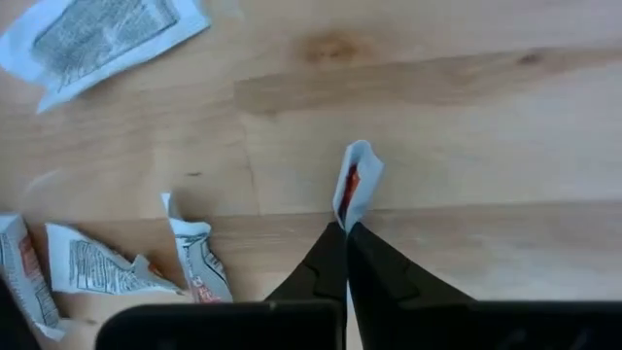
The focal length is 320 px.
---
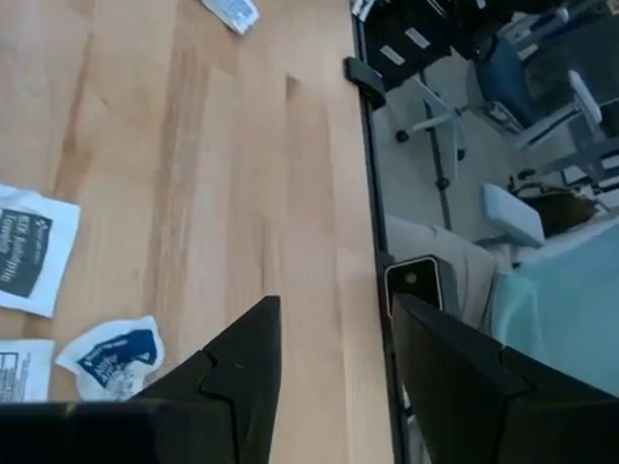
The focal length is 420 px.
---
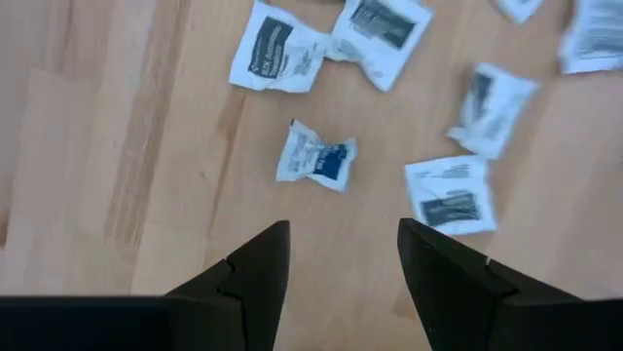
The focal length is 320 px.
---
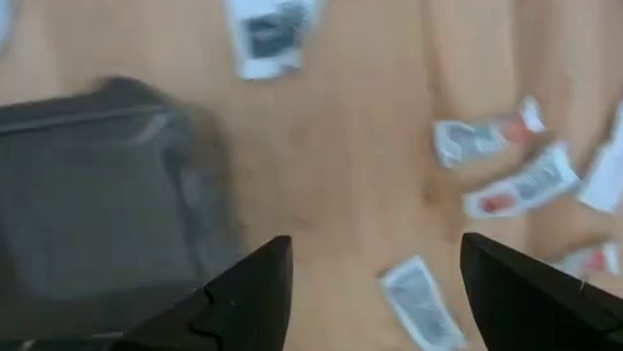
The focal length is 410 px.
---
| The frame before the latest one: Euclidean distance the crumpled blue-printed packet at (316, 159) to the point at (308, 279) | 8.5cm |
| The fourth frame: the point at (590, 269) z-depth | 21.9cm |
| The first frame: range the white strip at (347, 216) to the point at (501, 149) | 5.2cm |
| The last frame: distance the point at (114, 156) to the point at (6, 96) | 6.1cm |
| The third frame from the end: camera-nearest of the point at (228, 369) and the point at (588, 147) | the point at (228, 369) |
